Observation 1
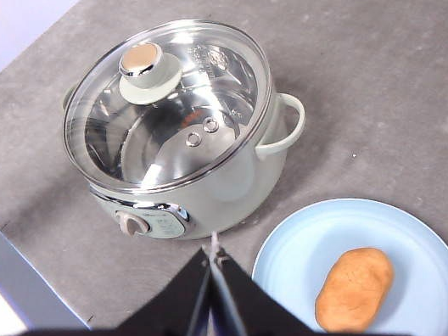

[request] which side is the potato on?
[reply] Right.
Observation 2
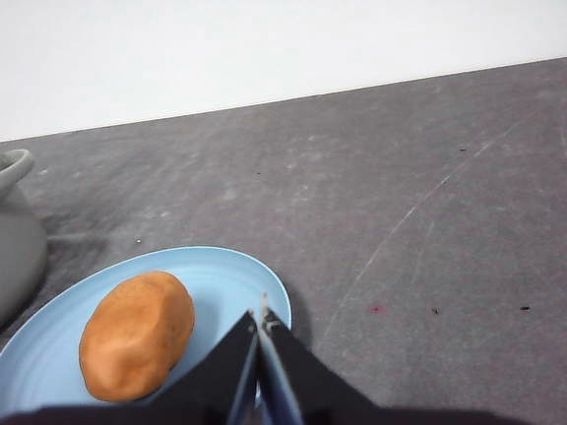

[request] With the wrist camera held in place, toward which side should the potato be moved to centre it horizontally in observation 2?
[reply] Right.
